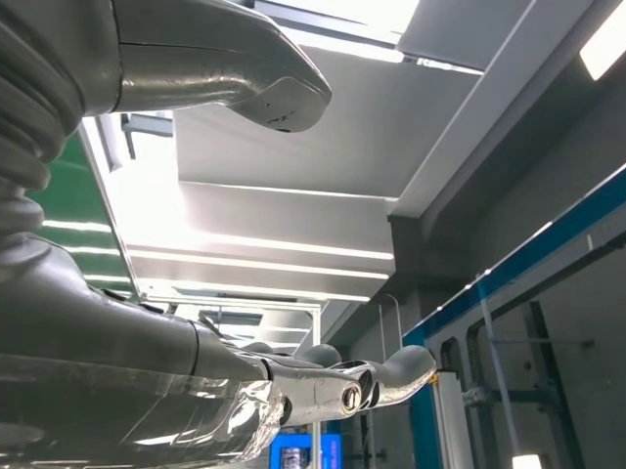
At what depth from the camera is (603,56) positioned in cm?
174.0

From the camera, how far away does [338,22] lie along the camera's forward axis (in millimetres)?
3267

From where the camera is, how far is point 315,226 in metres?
5.170

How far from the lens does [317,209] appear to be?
524.1cm

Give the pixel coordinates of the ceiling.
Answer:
(304, 147)

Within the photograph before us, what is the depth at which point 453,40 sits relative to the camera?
3202 mm
